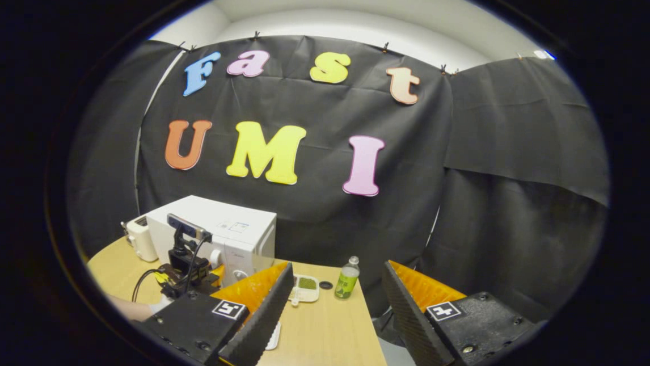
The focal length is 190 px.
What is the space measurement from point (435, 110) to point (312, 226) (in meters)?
0.947

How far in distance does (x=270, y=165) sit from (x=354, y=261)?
63.1 cm

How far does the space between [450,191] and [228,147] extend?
43.95 inches

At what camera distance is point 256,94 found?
809 mm

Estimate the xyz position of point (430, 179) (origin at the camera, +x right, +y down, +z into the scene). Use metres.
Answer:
(0.523, -0.027, 0.795)

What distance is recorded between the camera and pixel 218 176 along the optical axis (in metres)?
0.827

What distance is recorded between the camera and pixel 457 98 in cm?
67.8

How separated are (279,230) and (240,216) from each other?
333 millimetres

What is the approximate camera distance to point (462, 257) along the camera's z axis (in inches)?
21.34

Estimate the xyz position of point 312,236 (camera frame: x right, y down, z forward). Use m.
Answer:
(-0.068, 0.308, 0.893)

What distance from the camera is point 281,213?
0.880 meters

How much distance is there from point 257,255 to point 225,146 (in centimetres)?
65.1

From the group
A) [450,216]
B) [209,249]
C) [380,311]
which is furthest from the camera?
[380,311]

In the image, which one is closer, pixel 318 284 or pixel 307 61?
pixel 318 284

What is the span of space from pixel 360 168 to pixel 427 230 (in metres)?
0.516

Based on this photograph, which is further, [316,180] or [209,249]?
[316,180]

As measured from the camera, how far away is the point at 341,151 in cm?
85.5

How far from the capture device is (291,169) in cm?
87.3

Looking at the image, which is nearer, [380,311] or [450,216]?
[450,216]

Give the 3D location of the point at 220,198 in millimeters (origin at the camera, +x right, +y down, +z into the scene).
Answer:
(-549, 85, 844)

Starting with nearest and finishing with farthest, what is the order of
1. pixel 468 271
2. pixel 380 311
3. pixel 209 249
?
1. pixel 209 249
2. pixel 468 271
3. pixel 380 311

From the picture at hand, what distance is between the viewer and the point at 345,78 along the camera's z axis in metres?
0.815

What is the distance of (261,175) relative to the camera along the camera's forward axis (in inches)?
34.01
